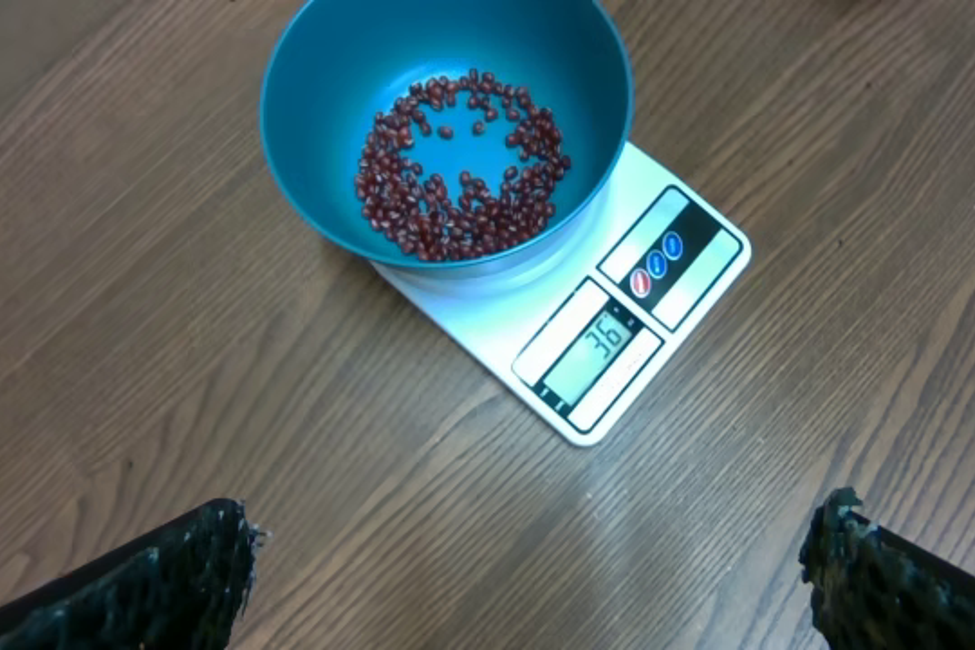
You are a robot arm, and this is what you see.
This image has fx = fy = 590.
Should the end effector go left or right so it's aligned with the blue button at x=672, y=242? Right.
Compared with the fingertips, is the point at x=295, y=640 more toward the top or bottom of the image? Bottom.
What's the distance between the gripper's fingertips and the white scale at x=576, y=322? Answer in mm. Around 225 mm.
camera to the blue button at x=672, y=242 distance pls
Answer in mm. Around 327 mm.
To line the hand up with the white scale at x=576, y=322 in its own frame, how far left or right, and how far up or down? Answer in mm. 21 mm to the right, 65 mm down.
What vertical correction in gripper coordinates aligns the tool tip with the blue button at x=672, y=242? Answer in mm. 30 mm down.
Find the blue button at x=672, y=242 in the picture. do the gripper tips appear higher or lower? Lower.
